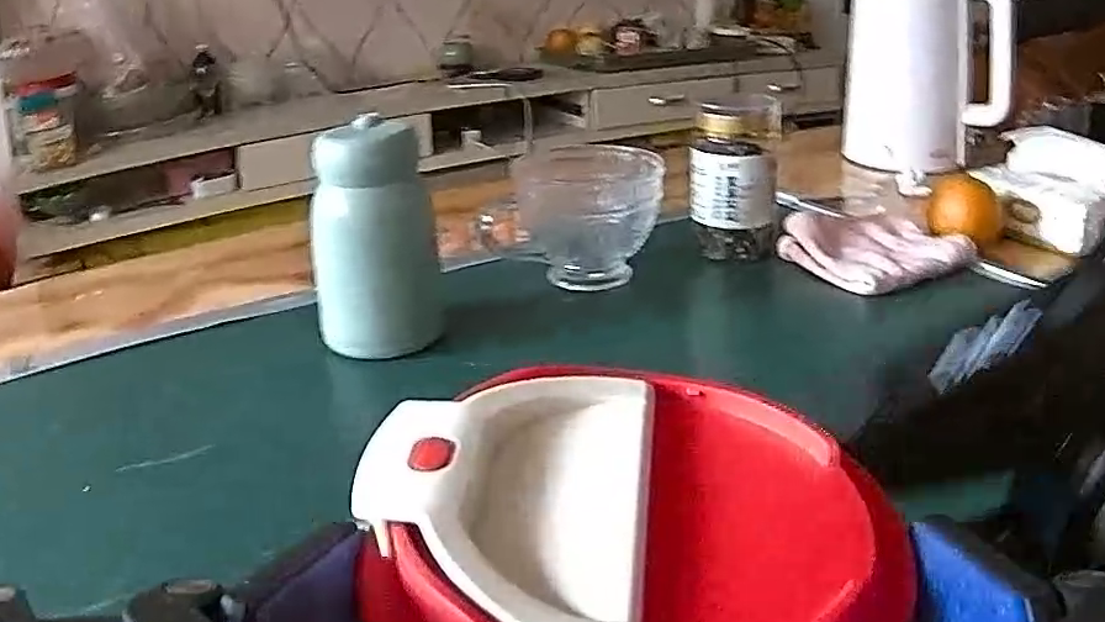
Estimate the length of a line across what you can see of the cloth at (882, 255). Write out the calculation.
Real size ≈ 15.0 cm
Edge pixels: (777, 251), (974, 259)
Apparent size = √((974 - 777)² + (259 - 251)²) = 197 px
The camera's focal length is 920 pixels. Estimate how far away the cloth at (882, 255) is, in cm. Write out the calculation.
Distance from the camera = focal length · real size / apparent size = 920 · 15.0 / 197 = 70.1 cm
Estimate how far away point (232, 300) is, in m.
0.642
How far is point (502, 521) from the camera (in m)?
0.129
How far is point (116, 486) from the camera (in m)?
0.394
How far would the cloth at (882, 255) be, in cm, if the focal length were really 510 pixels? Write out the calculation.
Distance from the camera = focal length · real size / apparent size = 510 · 15.0 / 197 = 38.8 cm
